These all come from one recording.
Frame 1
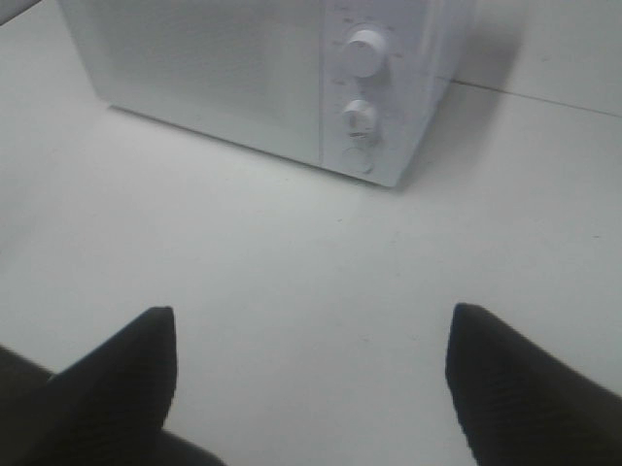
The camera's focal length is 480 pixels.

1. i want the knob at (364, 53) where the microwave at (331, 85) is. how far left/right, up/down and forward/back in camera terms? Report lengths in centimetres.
2.5 left, then 1.2 down, then 5.9 forward
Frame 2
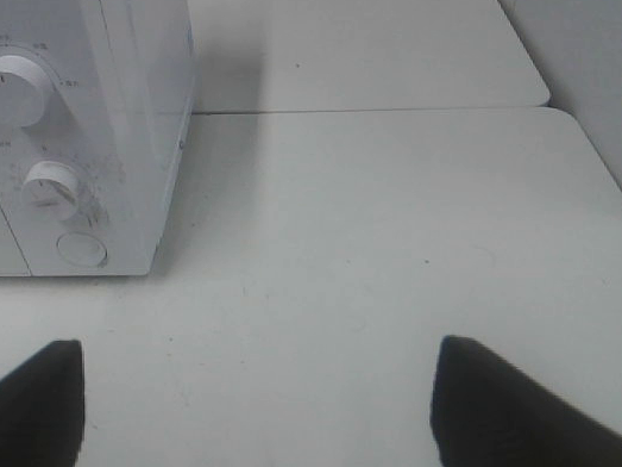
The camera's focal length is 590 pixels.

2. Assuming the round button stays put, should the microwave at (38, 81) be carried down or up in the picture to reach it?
down
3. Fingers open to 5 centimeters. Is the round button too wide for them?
No
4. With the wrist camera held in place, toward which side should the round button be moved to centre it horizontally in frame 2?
right
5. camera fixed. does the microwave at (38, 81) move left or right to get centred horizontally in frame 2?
right
